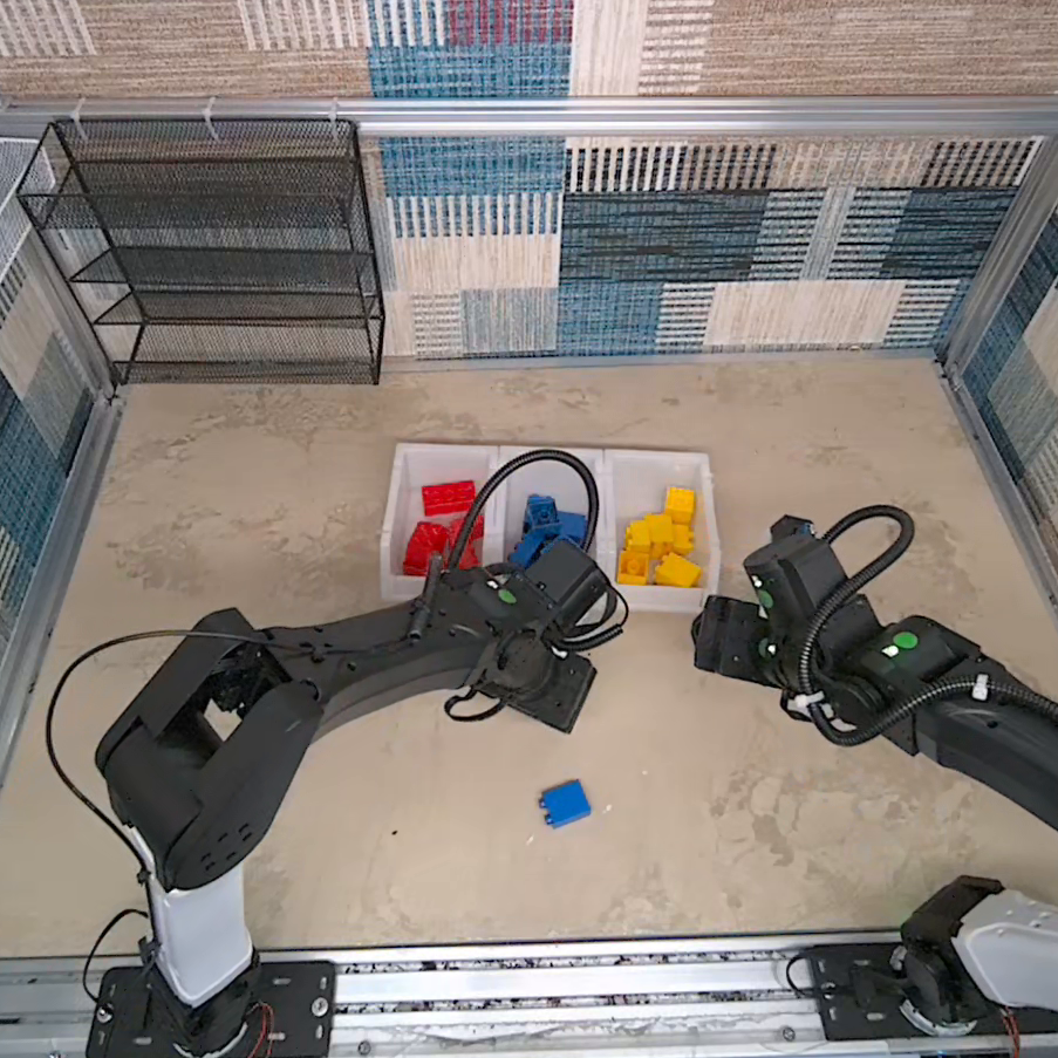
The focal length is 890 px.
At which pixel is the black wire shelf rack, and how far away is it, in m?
(199, 251), 1.118 m
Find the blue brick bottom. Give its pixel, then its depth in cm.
(562, 804), 85.2 cm
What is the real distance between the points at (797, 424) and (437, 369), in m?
0.489
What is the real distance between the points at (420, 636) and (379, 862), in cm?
37.9
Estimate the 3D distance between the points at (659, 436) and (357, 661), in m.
0.704
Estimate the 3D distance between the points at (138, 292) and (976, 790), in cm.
110.6
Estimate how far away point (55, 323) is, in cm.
115.1
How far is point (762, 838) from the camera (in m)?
0.838
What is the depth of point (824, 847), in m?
0.835
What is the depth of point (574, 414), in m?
1.177
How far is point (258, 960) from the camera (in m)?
0.655
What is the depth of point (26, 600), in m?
1.061
